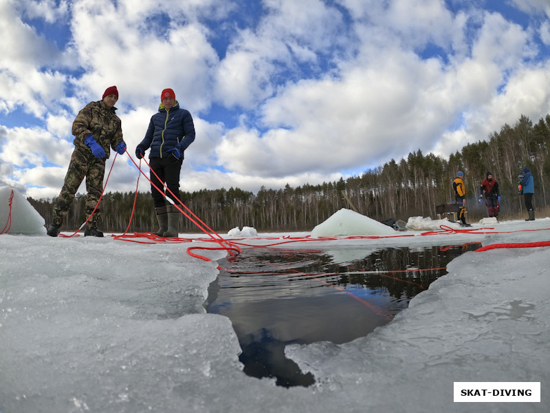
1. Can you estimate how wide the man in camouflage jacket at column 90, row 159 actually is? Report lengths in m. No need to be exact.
Something like 0.57 m.
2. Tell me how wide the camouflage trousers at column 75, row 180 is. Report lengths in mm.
My estimate is 438 mm.
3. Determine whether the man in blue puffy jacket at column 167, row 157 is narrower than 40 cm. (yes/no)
No
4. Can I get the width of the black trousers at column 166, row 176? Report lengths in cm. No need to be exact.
33 cm
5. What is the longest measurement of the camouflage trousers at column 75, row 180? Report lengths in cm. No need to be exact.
It measures roughly 91 cm.
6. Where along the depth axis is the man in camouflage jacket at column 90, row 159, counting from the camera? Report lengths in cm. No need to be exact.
Around 385 cm.
